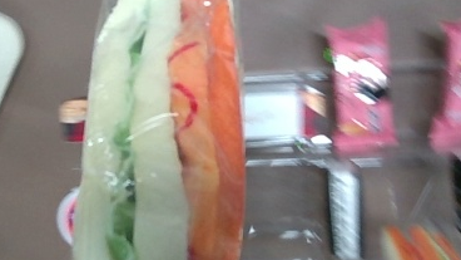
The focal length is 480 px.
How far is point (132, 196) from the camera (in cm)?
10.3
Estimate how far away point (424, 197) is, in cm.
53.3
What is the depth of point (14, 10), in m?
0.562
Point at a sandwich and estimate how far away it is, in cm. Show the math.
Pixel: (164, 168)
Edges: (82, 173), (244, 188)
Size in pixels = √((244 - 82)² + (188 - 173)²) = 163 px
Real size ≈ 3.7 cm
Distance from the camera = focal length · real size / size in pixels = 480 · 3.7 / 163 = 10.9 cm
